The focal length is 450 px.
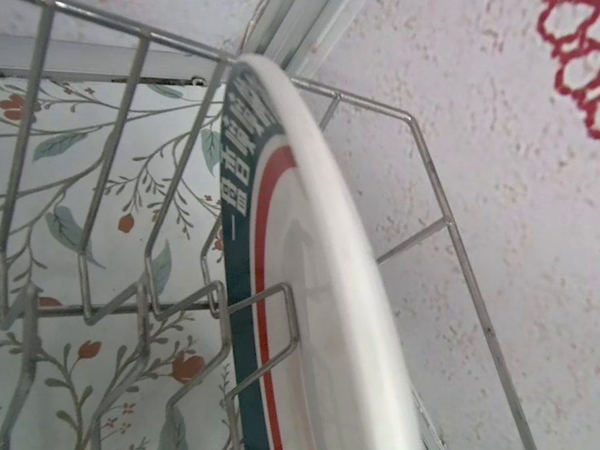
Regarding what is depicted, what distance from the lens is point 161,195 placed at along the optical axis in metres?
0.279

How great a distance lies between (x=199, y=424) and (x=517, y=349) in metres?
0.204

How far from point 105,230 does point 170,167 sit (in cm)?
5.5

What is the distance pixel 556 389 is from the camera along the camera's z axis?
26.8 centimetres

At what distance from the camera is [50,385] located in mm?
210

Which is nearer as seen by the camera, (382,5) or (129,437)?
(129,437)

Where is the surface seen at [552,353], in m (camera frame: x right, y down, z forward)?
(0.167, 0.080, 0.266)

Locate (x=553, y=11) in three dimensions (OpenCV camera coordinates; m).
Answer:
(0.144, -0.115, 0.238)

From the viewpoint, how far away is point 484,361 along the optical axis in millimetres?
306

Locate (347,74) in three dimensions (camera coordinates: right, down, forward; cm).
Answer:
(4.0, -10.9, 36.2)

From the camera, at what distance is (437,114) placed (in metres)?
0.307

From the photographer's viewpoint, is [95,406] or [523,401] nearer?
[95,406]

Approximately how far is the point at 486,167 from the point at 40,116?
0.821 feet

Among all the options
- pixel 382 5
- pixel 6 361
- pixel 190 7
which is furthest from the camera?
pixel 190 7

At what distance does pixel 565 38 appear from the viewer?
23.5 cm

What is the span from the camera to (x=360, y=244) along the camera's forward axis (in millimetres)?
72

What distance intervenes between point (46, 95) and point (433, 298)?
0.861 ft

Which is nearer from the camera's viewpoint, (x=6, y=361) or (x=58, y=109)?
(x=6, y=361)

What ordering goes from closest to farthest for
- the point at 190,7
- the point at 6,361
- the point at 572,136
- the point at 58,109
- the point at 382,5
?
1. the point at 6,361
2. the point at 572,136
3. the point at 58,109
4. the point at 382,5
5. the point at 190,7

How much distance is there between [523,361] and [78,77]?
31.9 cm

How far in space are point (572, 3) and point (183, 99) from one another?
0.799 ft

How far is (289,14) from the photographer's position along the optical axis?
0.355m

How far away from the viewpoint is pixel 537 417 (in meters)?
0.281
